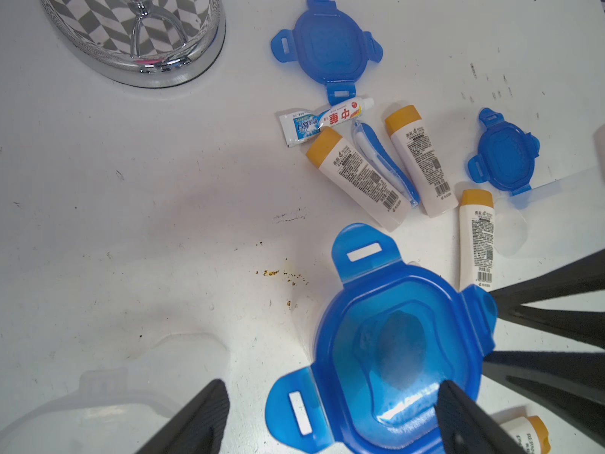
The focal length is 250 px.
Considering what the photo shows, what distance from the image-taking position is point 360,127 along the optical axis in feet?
0.924

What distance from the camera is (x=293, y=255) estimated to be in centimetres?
26.0

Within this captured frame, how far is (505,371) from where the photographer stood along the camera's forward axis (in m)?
0.119

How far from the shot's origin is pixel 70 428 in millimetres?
207

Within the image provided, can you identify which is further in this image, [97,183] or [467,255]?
[467,255]

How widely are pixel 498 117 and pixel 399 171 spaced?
0.575ft

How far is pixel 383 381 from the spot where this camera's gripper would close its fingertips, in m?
0.043

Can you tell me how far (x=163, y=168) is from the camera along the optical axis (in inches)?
9.96

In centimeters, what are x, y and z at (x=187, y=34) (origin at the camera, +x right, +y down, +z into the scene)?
(-10.6, -16.7, 25.8)

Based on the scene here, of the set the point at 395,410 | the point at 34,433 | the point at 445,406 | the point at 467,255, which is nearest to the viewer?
the point at 445,406

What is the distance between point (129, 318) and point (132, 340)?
1.8 cm

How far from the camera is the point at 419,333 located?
122 mm

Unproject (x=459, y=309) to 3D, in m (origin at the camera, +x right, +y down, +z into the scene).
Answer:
(0.082, 0.040, 0.125)

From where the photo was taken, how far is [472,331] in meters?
0.123

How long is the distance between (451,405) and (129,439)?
260 millimetres

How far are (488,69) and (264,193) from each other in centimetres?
35.0

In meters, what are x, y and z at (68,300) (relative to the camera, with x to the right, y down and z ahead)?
(-0.193, 0.058, 0.222)

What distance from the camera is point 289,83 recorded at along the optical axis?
0.291 metres

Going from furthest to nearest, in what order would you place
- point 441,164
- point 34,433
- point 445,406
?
1. point 441,164
2. point 34,433
3. point 445,406

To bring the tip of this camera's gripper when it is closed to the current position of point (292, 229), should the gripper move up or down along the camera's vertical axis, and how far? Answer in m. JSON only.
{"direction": "up", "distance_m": 0.052}

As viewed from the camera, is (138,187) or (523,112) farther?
(523,112)

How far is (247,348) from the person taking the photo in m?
0.237

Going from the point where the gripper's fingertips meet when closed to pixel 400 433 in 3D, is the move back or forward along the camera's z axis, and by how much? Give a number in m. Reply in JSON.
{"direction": "forward", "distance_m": 0.023}

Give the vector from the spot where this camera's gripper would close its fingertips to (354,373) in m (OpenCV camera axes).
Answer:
(0.017, 0.008, 0.023)

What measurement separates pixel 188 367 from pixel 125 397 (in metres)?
0.051

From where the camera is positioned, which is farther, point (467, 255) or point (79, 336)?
point (467, 255)

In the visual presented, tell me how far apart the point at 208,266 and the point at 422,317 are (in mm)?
192
